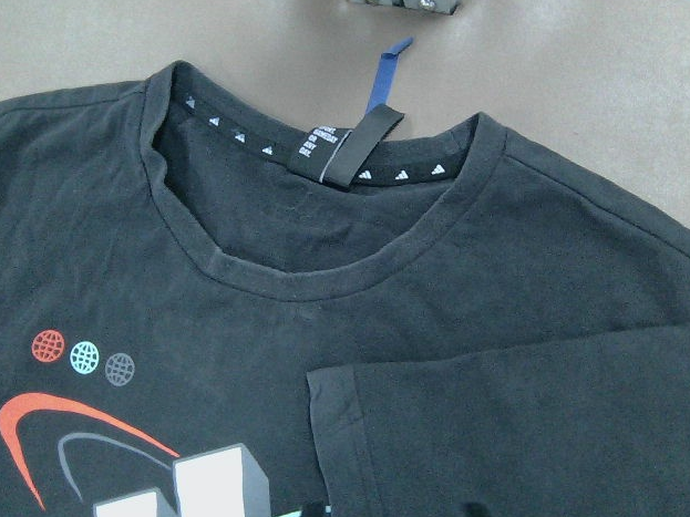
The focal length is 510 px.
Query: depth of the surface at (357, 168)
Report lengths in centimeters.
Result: 27.0 centimeters.
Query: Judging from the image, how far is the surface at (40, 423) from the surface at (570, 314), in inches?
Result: 11.3 inches.
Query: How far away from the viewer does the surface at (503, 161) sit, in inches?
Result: 10.1 inches.
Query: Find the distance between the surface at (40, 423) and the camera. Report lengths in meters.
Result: 0.284 meters.
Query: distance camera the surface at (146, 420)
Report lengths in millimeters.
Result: 273 millimeters.
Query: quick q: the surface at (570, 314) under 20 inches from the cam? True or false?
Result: True.
